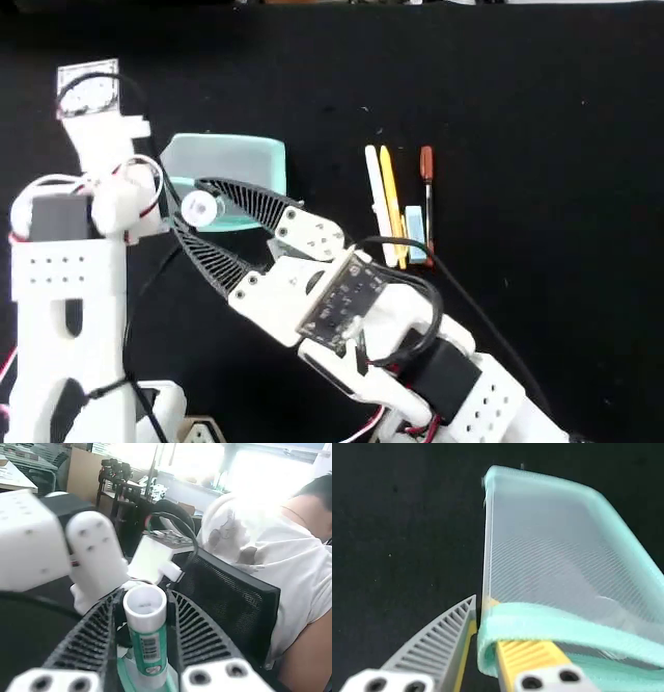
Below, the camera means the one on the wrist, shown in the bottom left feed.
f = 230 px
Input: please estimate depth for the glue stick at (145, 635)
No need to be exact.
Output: around 13 cm
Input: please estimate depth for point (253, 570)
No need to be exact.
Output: around 49 cm
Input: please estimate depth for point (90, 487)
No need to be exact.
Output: around 333 cm
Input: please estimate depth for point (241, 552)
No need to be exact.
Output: around 52 cm
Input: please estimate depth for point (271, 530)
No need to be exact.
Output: around 51 cm
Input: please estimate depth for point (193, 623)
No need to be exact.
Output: around 11 cm
